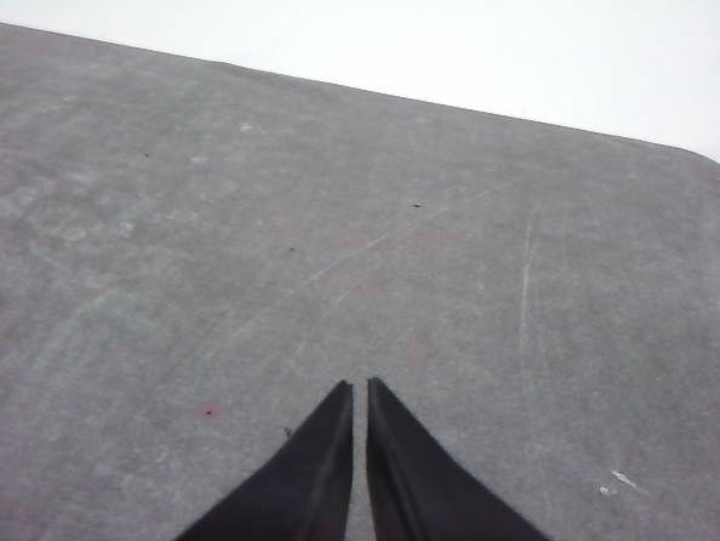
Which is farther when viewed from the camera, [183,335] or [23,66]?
[23,66]

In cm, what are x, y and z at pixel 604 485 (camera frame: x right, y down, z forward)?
(11.0, 9.7, 25.0)

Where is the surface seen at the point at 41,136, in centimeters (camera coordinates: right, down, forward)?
(-25.8, -10.9, 44.7)

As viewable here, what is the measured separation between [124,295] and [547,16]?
55.5 cm

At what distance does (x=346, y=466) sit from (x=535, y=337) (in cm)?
25.6

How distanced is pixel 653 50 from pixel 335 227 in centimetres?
47.5

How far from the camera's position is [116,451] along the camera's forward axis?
0.742 feet

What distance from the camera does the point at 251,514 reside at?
73 millimetres

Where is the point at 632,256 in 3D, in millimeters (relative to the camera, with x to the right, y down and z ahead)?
(215, -11, 435)

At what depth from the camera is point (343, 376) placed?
280 millimetres

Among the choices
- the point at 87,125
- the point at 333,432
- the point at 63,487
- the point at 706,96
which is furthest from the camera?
the point at 706,96

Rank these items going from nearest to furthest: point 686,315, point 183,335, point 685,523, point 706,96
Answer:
point 685,523, point 183,335, point 686,315, point 706,96

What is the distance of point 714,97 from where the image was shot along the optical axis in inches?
25.57

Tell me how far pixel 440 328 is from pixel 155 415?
0.16 metres

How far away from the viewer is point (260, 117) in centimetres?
55.9

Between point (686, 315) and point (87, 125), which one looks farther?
point (87, 125)

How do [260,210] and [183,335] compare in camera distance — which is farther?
[260,210]

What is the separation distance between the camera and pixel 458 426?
26.5 centimetres

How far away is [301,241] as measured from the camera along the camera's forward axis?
14.91 inches

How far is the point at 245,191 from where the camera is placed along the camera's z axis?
42.7cm

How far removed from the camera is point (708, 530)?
0.783ft

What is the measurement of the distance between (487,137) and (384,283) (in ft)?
1.08

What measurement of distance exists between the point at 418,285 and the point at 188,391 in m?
0.16
